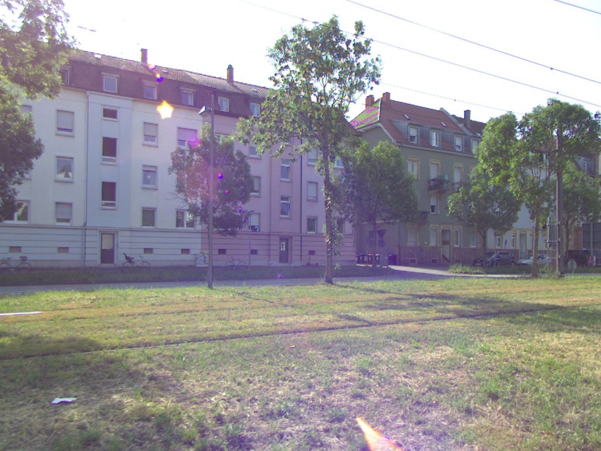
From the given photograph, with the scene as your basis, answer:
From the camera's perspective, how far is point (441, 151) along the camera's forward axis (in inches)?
2072

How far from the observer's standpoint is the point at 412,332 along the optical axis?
277 inches

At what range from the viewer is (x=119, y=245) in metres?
32.4

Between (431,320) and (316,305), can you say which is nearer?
(431,320)

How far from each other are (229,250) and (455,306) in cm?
2903

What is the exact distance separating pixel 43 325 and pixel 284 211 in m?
33.9

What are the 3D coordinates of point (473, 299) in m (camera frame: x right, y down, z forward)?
(4.25, 1.78, 11.72)

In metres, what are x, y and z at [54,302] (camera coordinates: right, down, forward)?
(-5.75, 1.73, 10.20)

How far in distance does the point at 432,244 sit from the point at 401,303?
42155mm

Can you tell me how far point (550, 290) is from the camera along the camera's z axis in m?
14.6

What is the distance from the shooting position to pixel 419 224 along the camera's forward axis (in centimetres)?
5036

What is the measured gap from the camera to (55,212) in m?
30.5

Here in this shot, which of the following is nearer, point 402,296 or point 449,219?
point 402,296

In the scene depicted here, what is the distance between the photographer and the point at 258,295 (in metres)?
12.3

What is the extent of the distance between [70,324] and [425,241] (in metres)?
46.7

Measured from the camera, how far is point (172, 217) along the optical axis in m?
35.1

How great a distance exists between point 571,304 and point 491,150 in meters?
15.5

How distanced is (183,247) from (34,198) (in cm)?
1115

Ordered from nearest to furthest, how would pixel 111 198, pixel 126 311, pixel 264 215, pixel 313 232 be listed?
pixel 126 311
pixel 111 198
pixel 264 215
pixel 313 232

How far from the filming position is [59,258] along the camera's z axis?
99.6 feet

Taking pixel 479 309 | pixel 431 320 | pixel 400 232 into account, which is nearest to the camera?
pixel 431 320

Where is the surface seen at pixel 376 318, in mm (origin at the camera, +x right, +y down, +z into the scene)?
(1373, 1654, 8548)
